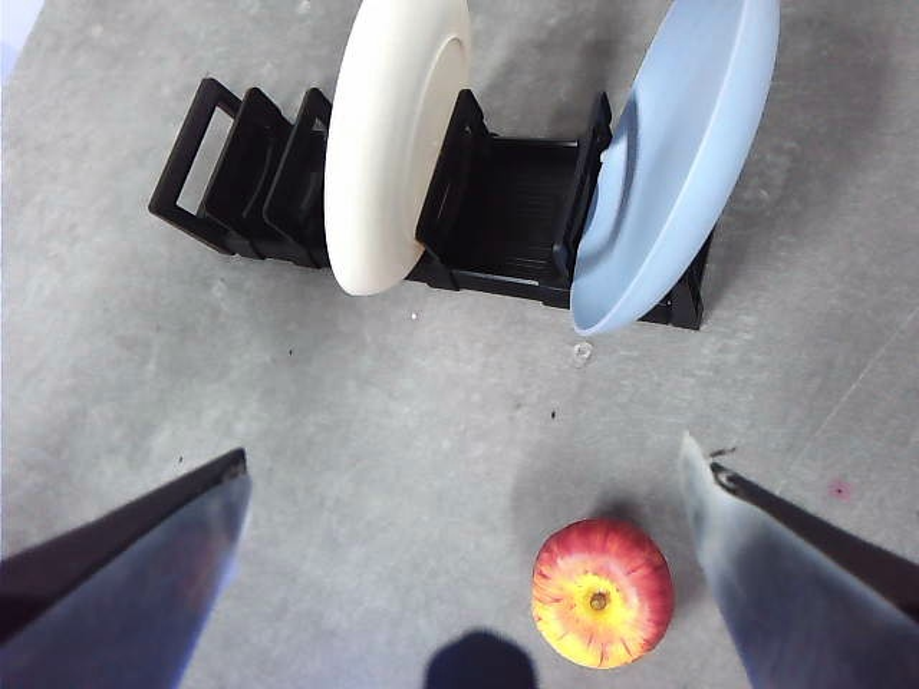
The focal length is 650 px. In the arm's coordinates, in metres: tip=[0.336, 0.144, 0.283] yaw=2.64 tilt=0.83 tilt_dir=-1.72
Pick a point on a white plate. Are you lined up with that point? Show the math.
White plate: pixel (404, 78)
Spot straight below the gripper: (620, 553)
Error right in the picture: about -0.066 m
Error up in the picture: about 0.206 m
Picture right, in the arm's axes = (cos(yaw), sin(yaw)) = (cos(2.64), sin(2.64)) = (-0.877, 0.481)
Picture up, in the arm's axes = (-sin(yaw), cos(yaw)) = (-0.481, -0.877)
Move = error right * picture right + error up * picture up = -0.066 * (-0.877, 0.481) + 0.206 * (-0.481, -0.877) = (-0.041, -0.212) m
Goal = tip + move = (0.336, 0.144) + (-0.041, -0.212) = (0.295, -0.068) m
Distance to move = sqrt((-0.041)^2 + (-0.212)^2) = 0.216 m
Lined up (within 0.02 m)? 0.216 >= 0.02, so no
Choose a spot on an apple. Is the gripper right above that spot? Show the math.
Apple: pixel (600, 574)
Spot straight below the gripper: (620, 553)
Error right in the picture: about -0.010 m
Error up in the picture: about -0.009 m
Picture right, in the arm's axes = (cos(yaw), sin(yaw)) = (cos(2.64), sin(2.64)) = (-0.877, 0.481)
Picture up, in the arm's axes = (-sin(yaw), cos(yaw)) = (-0.481, -0.877)
Move = error right * picture right + error up * picture up = -0.010 * (-0.877, 0.481) + (-0.009) * (-0.481, -0.877) = (0.013, 0.003) m
Goal = tip + move = (0.336, 0.144) + (0.013, 0.003) = (0.349, 0.147) m
Distance to move = sqrt(0.013^2 + 0.003^2) = 0.013 m
Lined up (within 0.02 m)? 0.013 < 0.02, so yes
